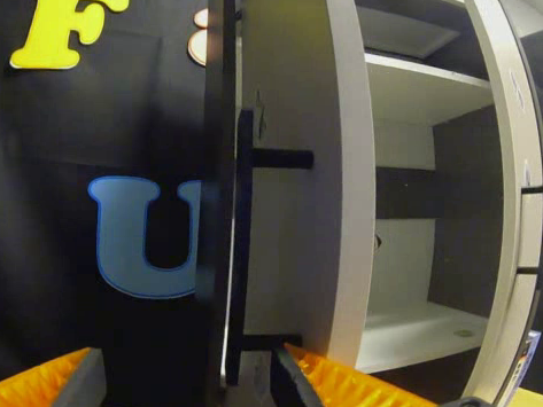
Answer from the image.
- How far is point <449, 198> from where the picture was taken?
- 74.2 centimetres
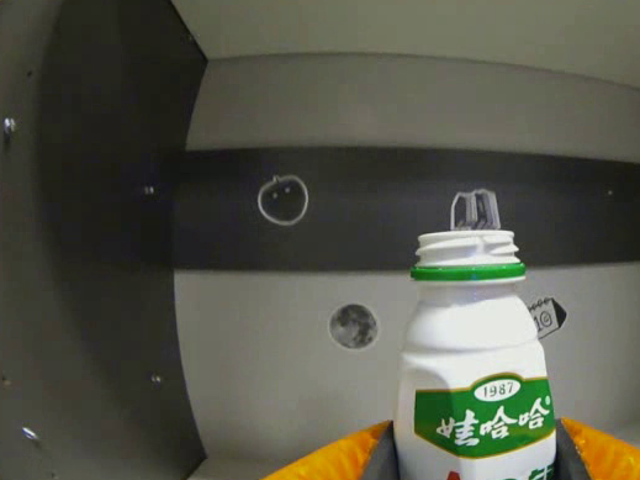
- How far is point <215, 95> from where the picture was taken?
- 33.9 centimetres
